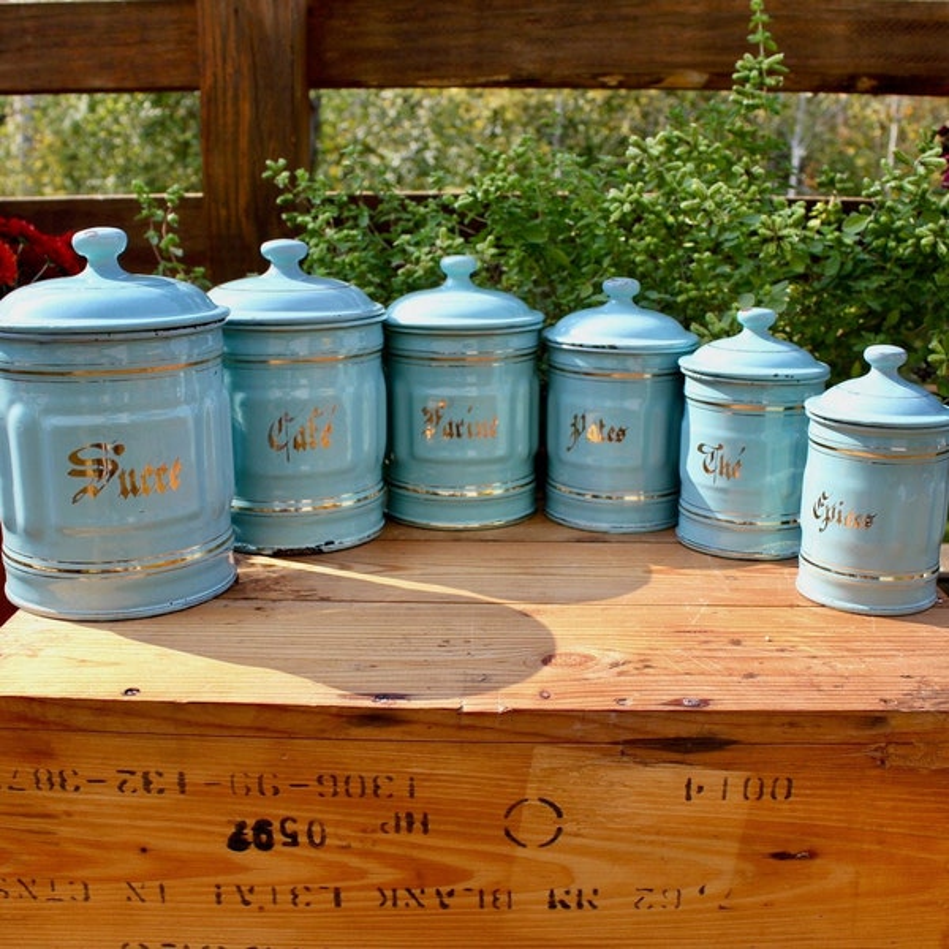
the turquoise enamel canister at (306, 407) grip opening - 93 mm.
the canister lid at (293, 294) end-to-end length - 102 mm.
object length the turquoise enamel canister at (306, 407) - 188 mm.
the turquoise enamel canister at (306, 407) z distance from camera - 1050 mm.
